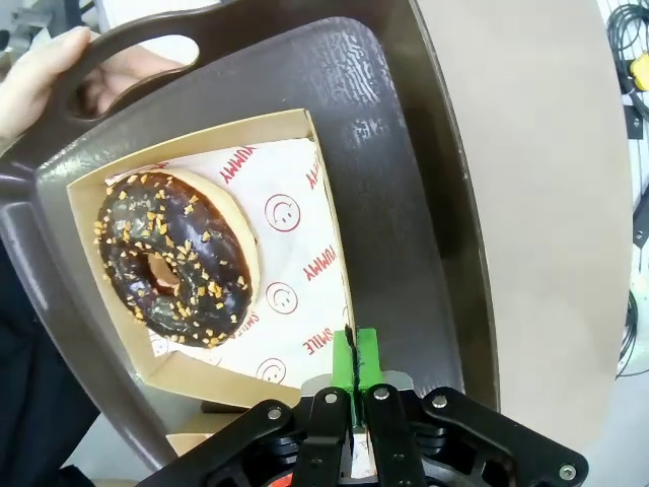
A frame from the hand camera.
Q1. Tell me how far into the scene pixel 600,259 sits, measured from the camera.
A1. 40.0 cm

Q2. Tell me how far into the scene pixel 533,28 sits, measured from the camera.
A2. 31.3 cm

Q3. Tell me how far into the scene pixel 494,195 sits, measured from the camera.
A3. 38.5 cm

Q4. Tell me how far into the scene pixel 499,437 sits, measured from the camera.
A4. 7.9 cm

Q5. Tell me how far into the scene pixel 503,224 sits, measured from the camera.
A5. 39.6 cm

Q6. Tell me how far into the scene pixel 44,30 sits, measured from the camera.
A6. 78.0 cm

